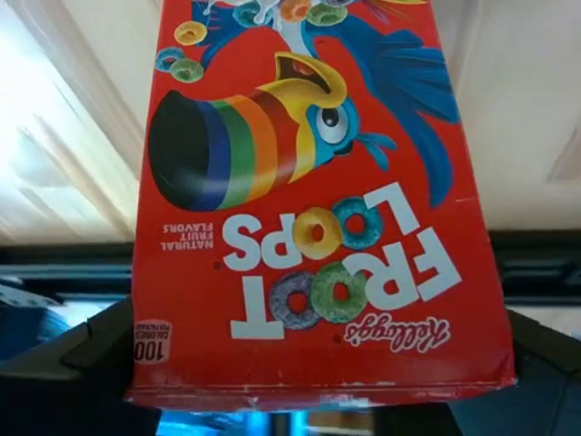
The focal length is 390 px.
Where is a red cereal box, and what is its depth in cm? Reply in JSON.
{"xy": [316, 290], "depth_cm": 7.1}
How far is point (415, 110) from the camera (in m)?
0.08
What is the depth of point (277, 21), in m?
0.10
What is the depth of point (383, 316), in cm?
6.8
